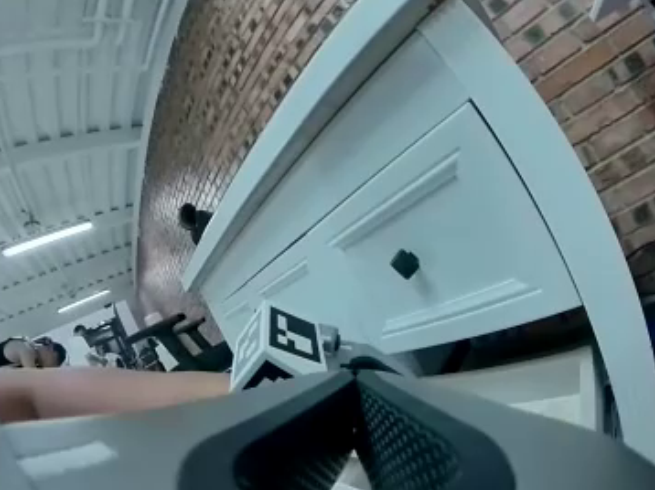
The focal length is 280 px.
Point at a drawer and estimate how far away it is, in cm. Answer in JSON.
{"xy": [452, 203], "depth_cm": 26.6}
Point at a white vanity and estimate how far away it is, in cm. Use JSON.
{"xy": [412, 200], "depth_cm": 29.1}
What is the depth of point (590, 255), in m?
0.195
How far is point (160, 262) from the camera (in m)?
2.999
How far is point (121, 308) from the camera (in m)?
3.513
